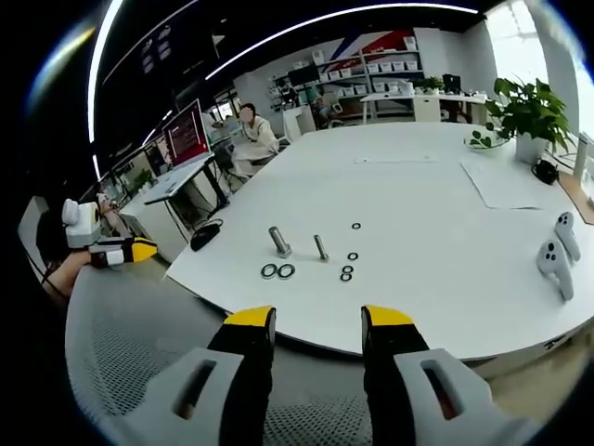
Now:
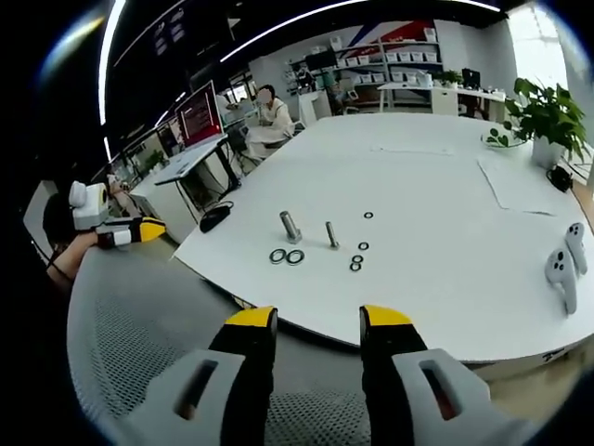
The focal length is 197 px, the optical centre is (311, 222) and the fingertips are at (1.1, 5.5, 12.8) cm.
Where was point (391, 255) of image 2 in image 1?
[380, 263]
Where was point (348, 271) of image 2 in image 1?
[339, 282]
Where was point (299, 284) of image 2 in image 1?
[292, 298]
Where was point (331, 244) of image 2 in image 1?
[321, 257]
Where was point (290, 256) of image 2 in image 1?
[281, 271]
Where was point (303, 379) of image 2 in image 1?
[302, 390]
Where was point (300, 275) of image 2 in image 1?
[292, 289]
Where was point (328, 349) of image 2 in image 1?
[325, 360]
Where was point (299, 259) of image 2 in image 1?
[290, 273]
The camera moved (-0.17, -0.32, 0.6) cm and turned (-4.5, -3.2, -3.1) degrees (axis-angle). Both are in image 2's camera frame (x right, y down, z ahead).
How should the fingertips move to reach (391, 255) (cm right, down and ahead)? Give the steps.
Same point in image 1: (380, 263)
Lens distortion: small
With the camera's turn undone = (380, 263) rotated by (4.5, 3.2, 3.1) degrees = (390, 252)
Parallax in y = 252 - 255 = -3 px, too small to triangulate
Depth by eye ≈ 30.6 cm
Right of the camera ≈ 13.4 cm
Down from the camera ≈ 5.6 cm
From the fingertips = (right, down, depth) - fingertips = (13.4, 5.6, 30.6) - (1.1, 5.5, 12.8) = (12.3, 0.1, 17.8) cm
Between the fingers? no
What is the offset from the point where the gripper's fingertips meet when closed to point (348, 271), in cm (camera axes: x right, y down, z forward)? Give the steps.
Same point in image 1: (339, 282)
Lens distortion: small
With the camera's turn undone = (339, 282) rotated by (4.5, 3.2, 3.1) degrees = (347, 268)
Parallax in y = 268 - 271 = -3 px, too small to triangulate
Depth by eye ≈ 30.9 cm
Right of the camera ≈ 6.1 cm
Down from the camera ≈ 8.1 cm
From the fingertips = (right, down, depth) - fingertips = (6.1, 8.1, 30.9) - (1.1, 5.5, 12.8) = (5.0, 2.6, 18.1) cm
Between the fingers? no
